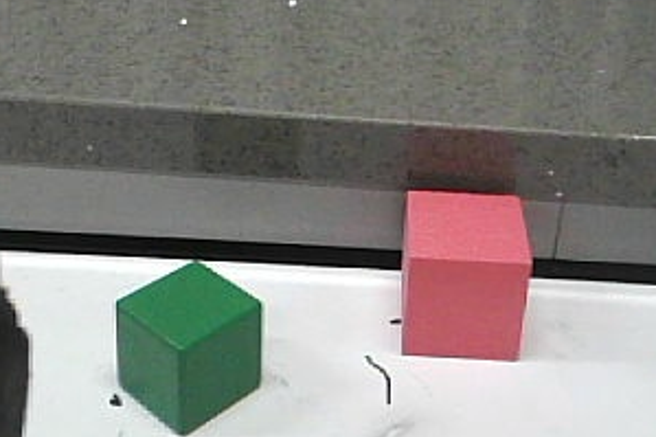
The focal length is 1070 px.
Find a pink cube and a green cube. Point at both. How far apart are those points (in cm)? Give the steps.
Pink cube: at (468, 260), depth ≈ 51.2 cm
Green cube: at (185, 328), depth ≈ 47.3 cm
Gap in the image plane ≈ 12.9 cm
Depth gap = 51.2 - 47.3 = 3.9 cm
Distance = √(gap in the image plane² + depth gap²) = √(12.9² + 3.9²) = 13.5 cm
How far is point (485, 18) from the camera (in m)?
0.691
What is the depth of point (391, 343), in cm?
54.6
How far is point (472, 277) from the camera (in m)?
0.515
